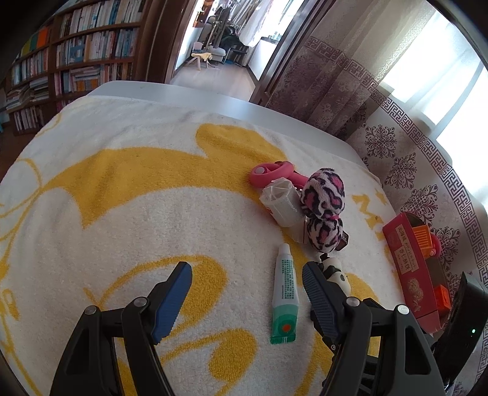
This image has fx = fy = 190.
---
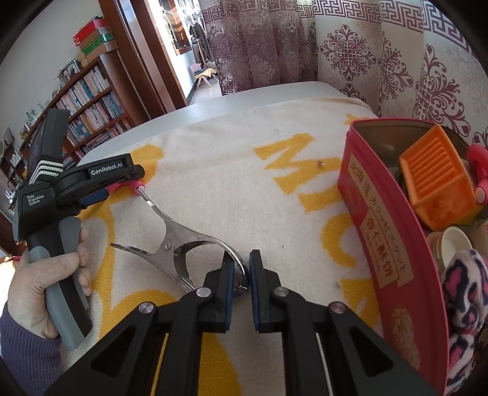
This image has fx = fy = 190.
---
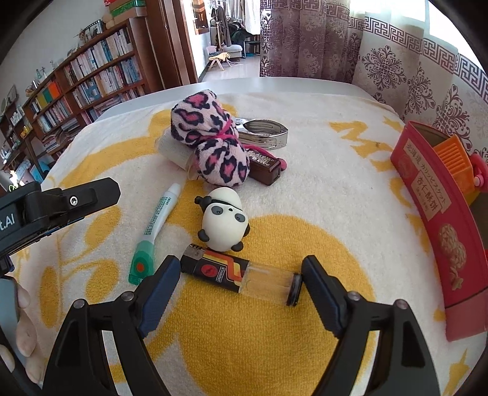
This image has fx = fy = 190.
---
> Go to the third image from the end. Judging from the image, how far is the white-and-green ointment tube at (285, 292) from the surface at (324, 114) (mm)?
536
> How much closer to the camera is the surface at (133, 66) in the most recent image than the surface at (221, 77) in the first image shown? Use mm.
1644
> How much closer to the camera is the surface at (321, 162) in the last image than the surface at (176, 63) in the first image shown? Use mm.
1549
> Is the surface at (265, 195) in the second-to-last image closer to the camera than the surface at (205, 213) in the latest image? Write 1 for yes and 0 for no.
0
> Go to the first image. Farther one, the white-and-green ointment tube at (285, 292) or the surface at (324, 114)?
surface at (324, 114)
